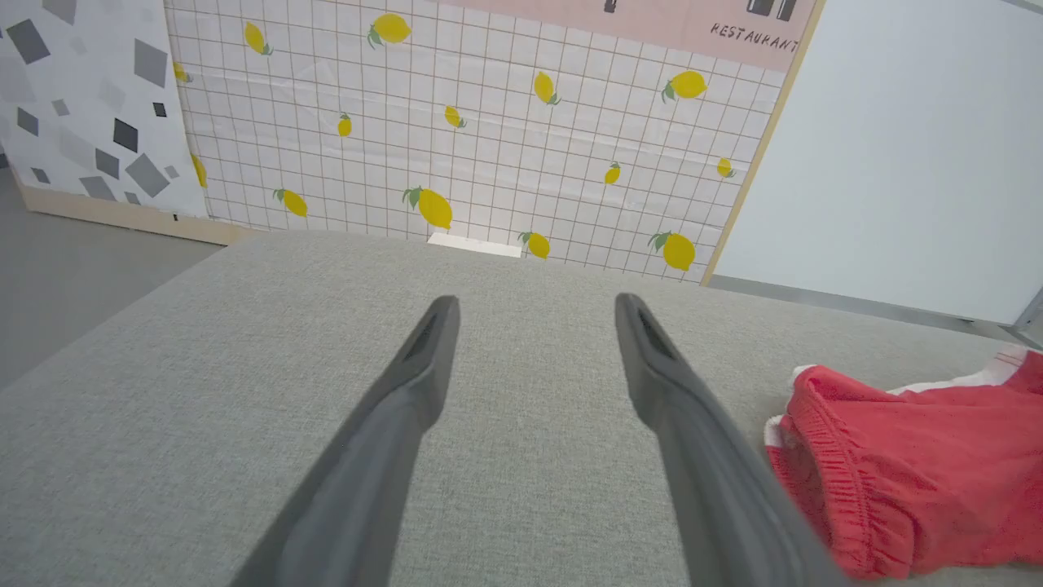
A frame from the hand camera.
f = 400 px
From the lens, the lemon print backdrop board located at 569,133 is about 0.827 m away.
